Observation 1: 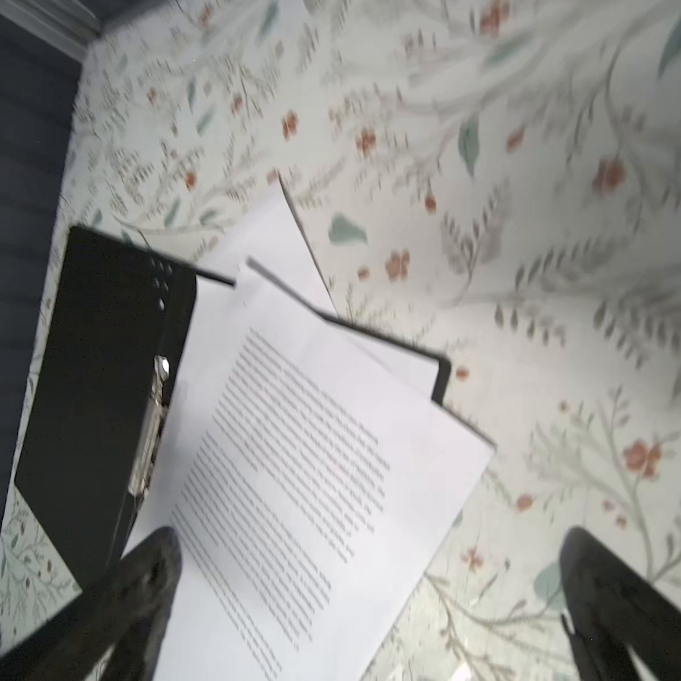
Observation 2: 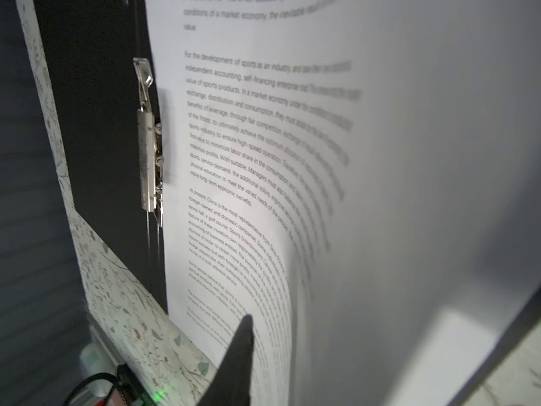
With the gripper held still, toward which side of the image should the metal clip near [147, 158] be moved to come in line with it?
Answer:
right
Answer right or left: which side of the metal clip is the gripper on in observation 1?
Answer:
right
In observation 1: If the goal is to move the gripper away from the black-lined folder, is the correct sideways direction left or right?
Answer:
right
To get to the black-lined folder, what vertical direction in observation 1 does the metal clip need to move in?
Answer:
up
